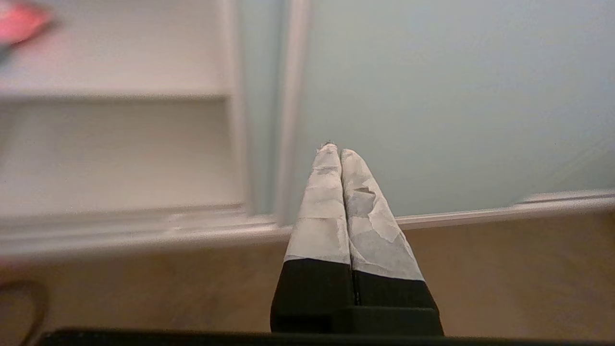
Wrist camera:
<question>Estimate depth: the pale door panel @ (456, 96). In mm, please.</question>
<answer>577 millimetres.</answer>
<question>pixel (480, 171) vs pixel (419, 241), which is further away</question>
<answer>Pixel (419, 241).</answer>
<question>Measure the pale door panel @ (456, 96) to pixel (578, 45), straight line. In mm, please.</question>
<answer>212 millimetres.</answer>
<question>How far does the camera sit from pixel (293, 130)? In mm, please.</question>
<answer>567 millimetres.</answer>
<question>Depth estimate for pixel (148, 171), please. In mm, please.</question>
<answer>1034 millimetres.</answer>
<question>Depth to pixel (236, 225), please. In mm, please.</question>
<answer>962 millimetres.</answer>
